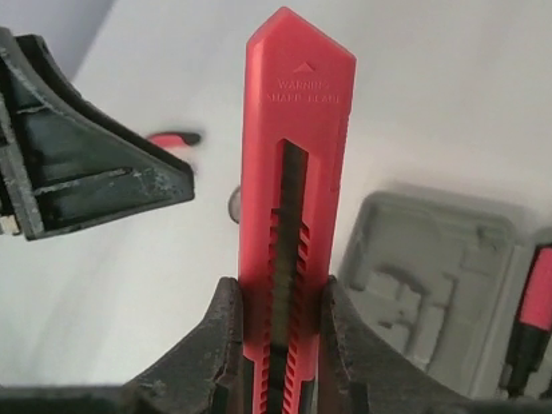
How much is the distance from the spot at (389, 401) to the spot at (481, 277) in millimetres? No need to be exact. That's roughly 335 millimetres.
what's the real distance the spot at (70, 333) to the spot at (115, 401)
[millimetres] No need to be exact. Roughly 595 millimetres.
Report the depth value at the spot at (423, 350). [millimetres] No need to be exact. 372 millimetres from the camera.
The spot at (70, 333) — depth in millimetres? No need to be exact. The camera is 574 millimetres from the spot at (70, 333).
